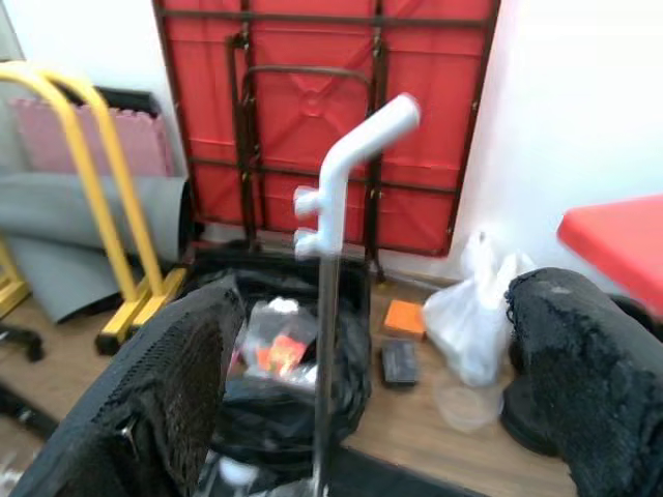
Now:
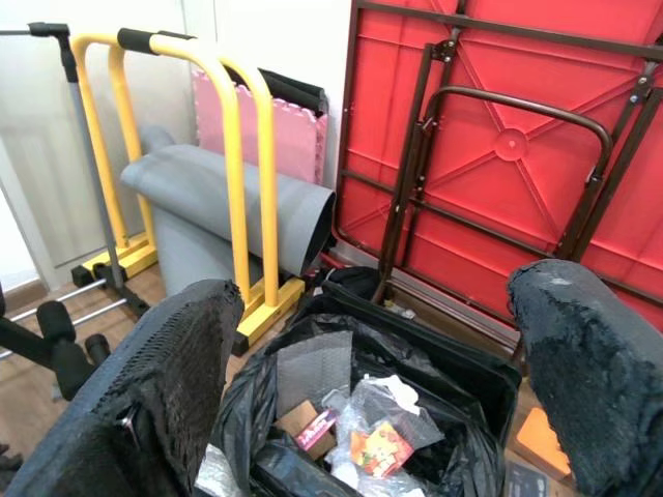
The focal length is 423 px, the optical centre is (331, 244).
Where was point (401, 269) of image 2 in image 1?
[264, 229]
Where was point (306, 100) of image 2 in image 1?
[138, 105]
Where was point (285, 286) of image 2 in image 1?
[168, 276]
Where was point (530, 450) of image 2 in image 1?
[396, 328]
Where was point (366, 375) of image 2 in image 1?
[255, 306]
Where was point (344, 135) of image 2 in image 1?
[181, 127]
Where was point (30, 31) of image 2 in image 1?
out of view
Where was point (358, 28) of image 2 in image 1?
[167, 33]
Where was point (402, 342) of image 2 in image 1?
[276, 272]
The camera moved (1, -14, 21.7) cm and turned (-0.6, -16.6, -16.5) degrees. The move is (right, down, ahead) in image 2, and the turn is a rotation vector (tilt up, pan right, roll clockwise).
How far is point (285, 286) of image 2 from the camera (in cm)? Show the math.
Same point in image 1: (168, 276)
Lens distortion: small
Without the rotation = (168, 276) rotated by (0.6, 16.6, 16.5) degrees = (295, 242)
Disparity in y = 242 - 286 = -44 px
Pixels from centre = 242 - 244 = -2 px
Depth = (focal length * move down - pixels from centre * move ahead) / disparity = (423 * (-14) - (-2) * 21.7) / (-44) = (-5922 - (-43.4)) / (-44) = -5878.6 / (-44) = 133.6 cm
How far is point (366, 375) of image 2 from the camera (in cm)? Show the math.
Same point in image 1: (255, 306)
Lens distortion: small
Without the rotation = (255, 306) rotated by (0.6, 16.6, 16.5) degrees = (363, 294)
Disparity in y = 294 - 375 = -81 px
Pixels from centre = 294 - 244 = 50 px
Depth = (focal length * move down - pixels from centre * move ahead) / disparity = (423 * (-14) - 50 * 21.7) / (-81) = (-5922 - 1085) / (-81) = -7007 / (-81) = 86.5 cm
